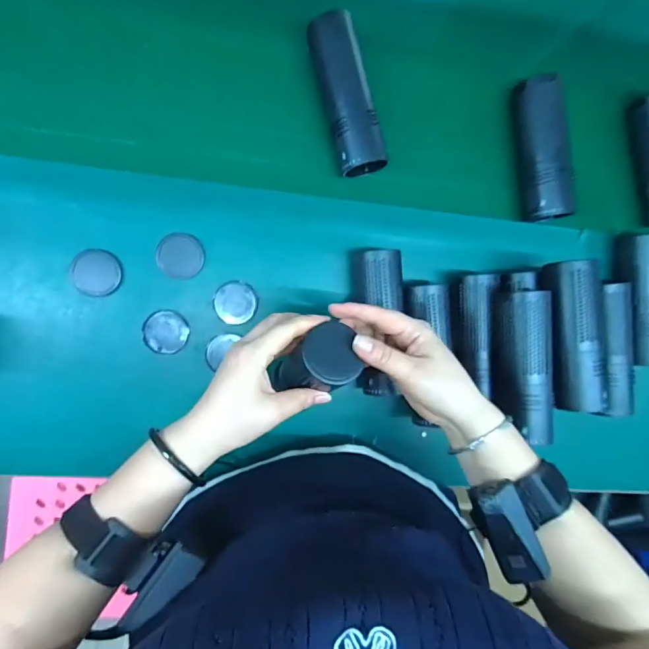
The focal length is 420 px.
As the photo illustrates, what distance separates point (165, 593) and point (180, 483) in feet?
0.25

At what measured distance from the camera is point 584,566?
0.30m

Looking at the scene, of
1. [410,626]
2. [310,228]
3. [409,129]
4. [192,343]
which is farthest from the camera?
[409,129]

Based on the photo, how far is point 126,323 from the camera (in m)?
0.47

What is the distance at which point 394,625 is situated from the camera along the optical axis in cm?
18.6

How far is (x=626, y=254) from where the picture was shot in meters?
0.54

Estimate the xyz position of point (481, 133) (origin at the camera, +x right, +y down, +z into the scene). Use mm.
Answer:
(246, -298, 649)

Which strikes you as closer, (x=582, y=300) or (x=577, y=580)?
(x=577, y=580)

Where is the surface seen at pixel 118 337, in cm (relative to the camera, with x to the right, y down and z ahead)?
(-23.5, 1.5, 47.3)

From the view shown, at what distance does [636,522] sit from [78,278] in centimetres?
123.7

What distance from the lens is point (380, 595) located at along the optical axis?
19.7 centimetres

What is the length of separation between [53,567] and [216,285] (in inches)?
11.78

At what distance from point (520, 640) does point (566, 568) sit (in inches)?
6.41

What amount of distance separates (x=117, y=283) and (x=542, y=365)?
46.9 cm

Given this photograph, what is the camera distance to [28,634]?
0.832 feet

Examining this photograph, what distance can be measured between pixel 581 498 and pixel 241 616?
3.908 ft

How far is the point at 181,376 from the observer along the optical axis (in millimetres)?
487

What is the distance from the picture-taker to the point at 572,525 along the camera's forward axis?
1.019 ft

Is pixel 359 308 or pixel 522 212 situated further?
pixel 522 212

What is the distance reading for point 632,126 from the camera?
55.3 centimetres

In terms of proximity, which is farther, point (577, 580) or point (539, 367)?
point (539, 367)

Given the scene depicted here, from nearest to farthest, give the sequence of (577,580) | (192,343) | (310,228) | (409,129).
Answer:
(577,580), (192,343), (310,228), (409,129)

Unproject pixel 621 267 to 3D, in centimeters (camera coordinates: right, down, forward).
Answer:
(38.7, -7.4, 54.2)
